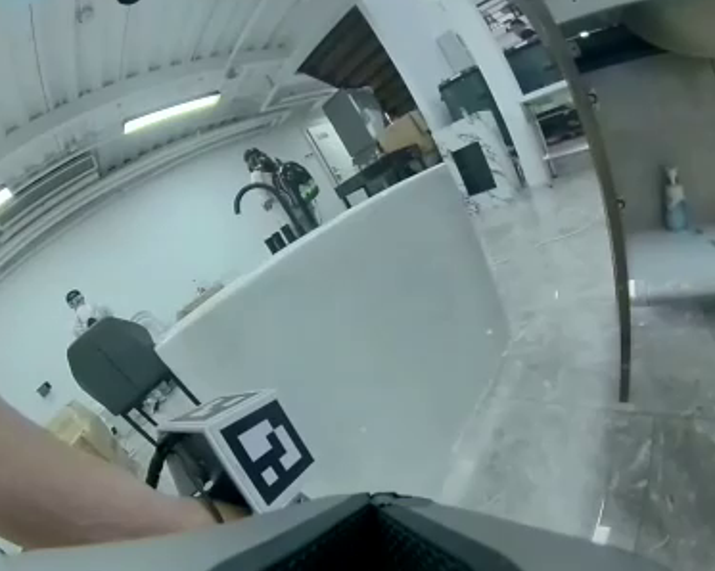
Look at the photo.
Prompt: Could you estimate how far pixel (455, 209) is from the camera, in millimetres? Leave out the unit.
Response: 705

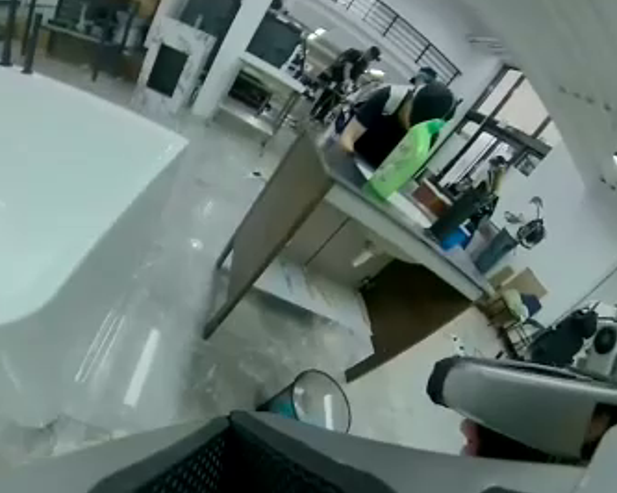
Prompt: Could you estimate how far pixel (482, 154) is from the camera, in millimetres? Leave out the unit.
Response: 6669

